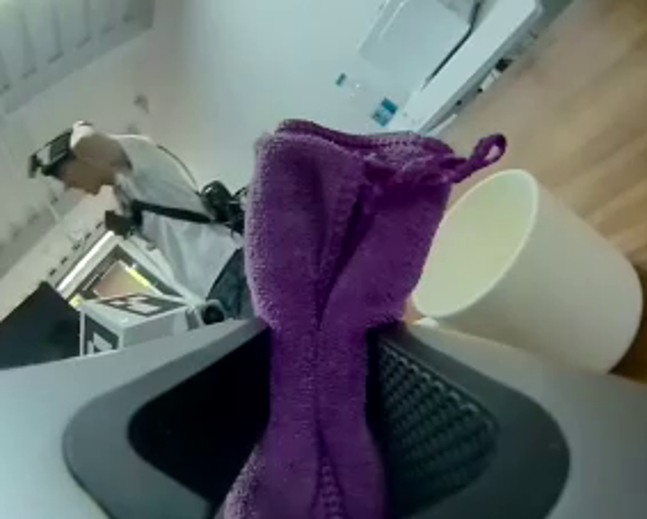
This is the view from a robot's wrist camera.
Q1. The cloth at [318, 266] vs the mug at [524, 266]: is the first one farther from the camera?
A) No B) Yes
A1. A) No

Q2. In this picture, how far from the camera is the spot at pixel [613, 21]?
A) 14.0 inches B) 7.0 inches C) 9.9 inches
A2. C) 9.9 inches

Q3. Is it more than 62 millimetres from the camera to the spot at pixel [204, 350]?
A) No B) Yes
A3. B) Yes

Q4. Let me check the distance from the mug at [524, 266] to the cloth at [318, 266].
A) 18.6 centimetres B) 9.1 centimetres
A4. B) 9.1 centimetres

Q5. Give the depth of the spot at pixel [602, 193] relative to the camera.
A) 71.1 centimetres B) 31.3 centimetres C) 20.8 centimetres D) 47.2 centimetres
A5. C) 20.8 centimetres

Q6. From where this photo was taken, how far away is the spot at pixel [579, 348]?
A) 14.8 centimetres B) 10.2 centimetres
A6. A) 14.8 centimetres

